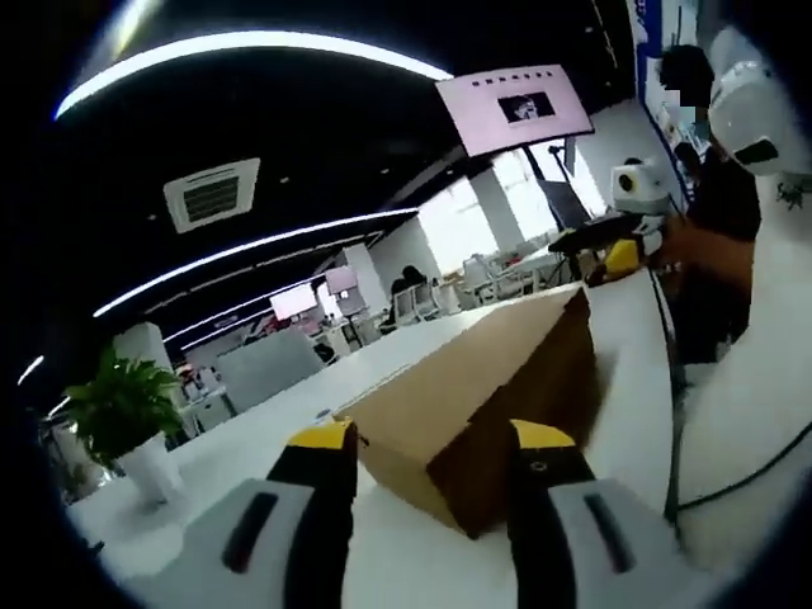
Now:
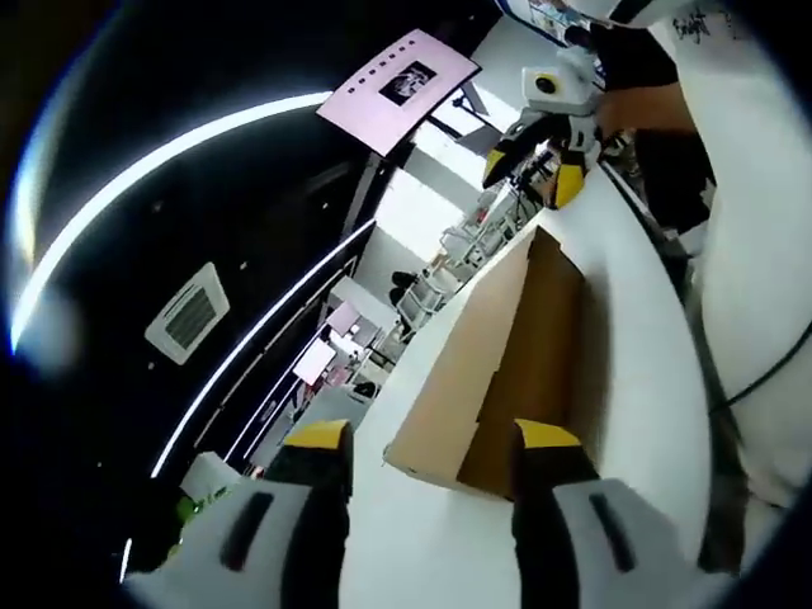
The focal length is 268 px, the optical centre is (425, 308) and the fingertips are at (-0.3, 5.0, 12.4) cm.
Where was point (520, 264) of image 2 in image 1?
[552, 311]
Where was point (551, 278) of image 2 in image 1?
[567, 343]
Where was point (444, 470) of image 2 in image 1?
[413, 453]
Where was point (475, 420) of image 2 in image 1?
[466, 419]
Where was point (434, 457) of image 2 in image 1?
[408, 436]
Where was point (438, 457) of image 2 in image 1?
[412, 438]
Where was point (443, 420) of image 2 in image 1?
[421, 409]
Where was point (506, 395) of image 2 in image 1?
[501, 412]
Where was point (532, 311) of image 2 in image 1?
[543, 361]
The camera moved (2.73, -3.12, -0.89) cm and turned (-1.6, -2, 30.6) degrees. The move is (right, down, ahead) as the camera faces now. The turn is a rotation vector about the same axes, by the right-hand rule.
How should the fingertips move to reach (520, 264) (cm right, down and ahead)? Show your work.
In image 1: (552, 311)
Lens distortion: too large to triangulate
Depth by eye ≈ 28.1 cm
Right of the camera ≈ 10.5 cm
Down from the camera ≈ -4.8 cm
Offset = (right, down, depth) - fingertips = (10.5, -4.8, 28.1) - (-0.3, 5.0, 12.4) = (10.8, -9.8, 15.7) cm
Between the fingers? no
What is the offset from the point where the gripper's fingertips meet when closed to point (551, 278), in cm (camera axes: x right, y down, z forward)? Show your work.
In image 1: (567, 343)
Lens distortion: too large to triangulate
Depth by eye ≈ 26.6 cm
Right of the camera ≈ 13.6 cm
Down from the camera ≈ -3.2 cm
Offset = (right, down, depth) - fingertips = (13.6, -3.2, 26.6) - (-0.3, 5.0, 12.4) = (13.9, -8.2, 14.2) cm
Between the fingers? no
